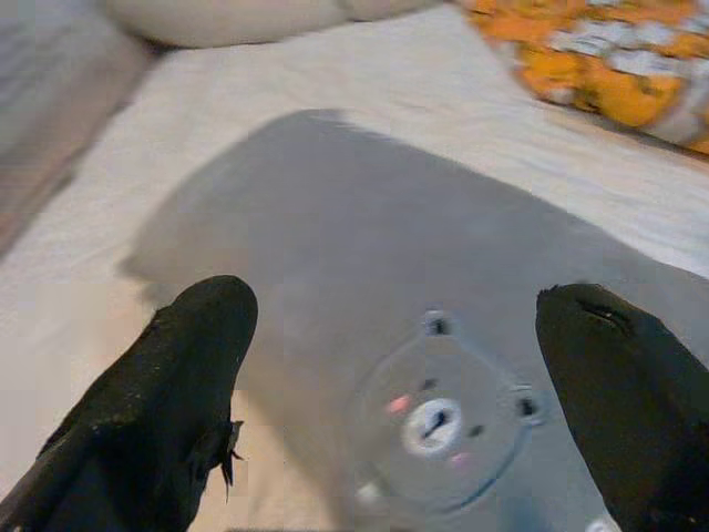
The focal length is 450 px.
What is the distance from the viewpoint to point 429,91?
746 millimetres

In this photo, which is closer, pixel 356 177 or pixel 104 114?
pixel 356 177

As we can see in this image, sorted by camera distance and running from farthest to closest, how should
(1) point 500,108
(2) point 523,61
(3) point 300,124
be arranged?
(2) point 523,61, (1) point 500,108, (3) point 300,124

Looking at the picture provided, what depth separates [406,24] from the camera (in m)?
0.991

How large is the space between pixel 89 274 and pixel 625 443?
585 mm

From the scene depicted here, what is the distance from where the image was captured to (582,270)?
258mm

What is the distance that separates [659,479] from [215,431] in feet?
0.227

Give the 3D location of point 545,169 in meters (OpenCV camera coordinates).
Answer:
(0.224, -0.118, 0.549)

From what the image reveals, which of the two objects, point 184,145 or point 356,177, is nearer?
point 356,177

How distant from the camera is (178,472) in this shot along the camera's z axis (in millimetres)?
68

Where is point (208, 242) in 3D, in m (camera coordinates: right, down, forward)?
(-0.111, -0.019, 0.342)

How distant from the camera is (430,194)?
0.300m

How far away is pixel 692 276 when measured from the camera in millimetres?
279

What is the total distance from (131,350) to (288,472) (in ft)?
0.936

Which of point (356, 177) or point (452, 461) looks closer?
point (452, 461)

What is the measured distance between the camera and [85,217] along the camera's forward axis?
633 mm

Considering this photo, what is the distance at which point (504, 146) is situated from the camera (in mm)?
597

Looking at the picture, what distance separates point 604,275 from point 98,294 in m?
0.493

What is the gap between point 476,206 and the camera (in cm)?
29.0

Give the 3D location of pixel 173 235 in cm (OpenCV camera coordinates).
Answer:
(-15.5, -2.7, 38.5)

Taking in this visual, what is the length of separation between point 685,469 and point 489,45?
0.917 m

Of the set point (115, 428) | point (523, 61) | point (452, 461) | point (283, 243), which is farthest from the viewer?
point (523, 61)

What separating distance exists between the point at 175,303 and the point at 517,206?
0.248m
